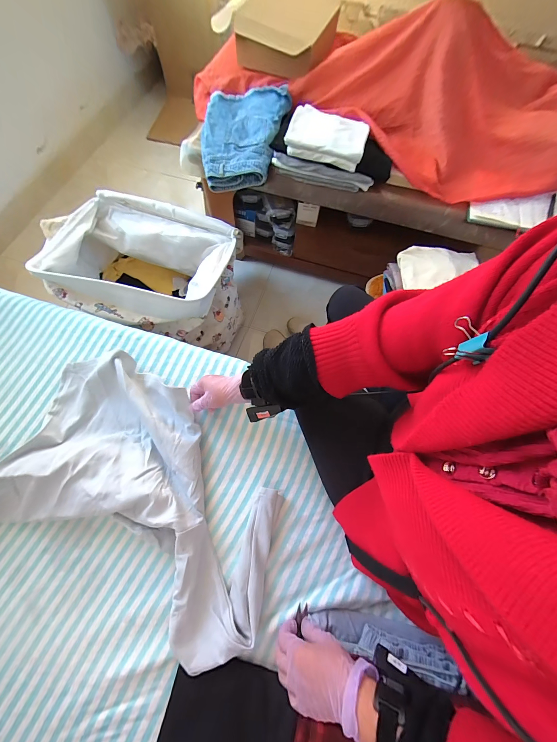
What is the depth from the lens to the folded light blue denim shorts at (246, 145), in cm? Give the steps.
Edge pixels: (249, 90), (249, 187)
Physical span across the view ≈ 31.3 cm
Span in the image = 187 - 90 = 97 px
Focal length ≈ 270 px
Depth = focal length × physical span / span in the image = 270 × 31.3 / 97 = 87.1 cm
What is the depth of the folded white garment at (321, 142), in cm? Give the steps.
Edge pixels: (288, 126), (364, 151)
Physical span across the view ≈ 23.1 cm
Span in the image = √((364 - 288)² + (151 - 126)²) = 80 px
Depth = focal length × physical span / span in the image = 270 × 23.1 / 80 = 78.0 cm
